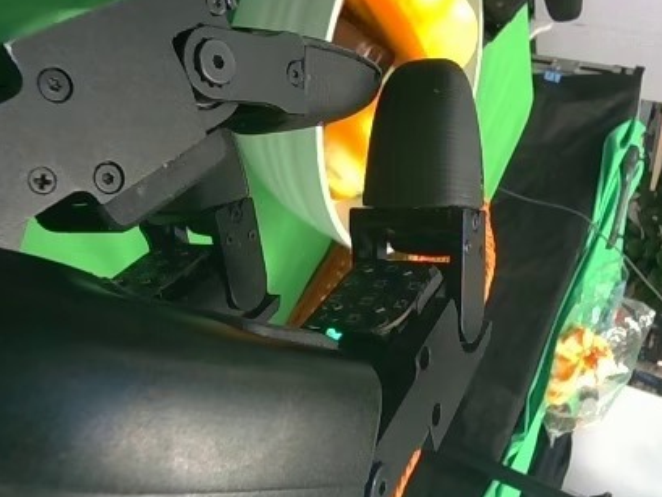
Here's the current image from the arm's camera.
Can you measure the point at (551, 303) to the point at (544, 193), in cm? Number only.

21.0

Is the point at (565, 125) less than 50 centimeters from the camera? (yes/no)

No

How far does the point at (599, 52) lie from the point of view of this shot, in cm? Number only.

246.5

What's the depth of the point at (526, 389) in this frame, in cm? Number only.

96.1

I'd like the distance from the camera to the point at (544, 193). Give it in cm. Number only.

109.2

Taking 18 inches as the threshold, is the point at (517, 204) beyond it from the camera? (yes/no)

Yes

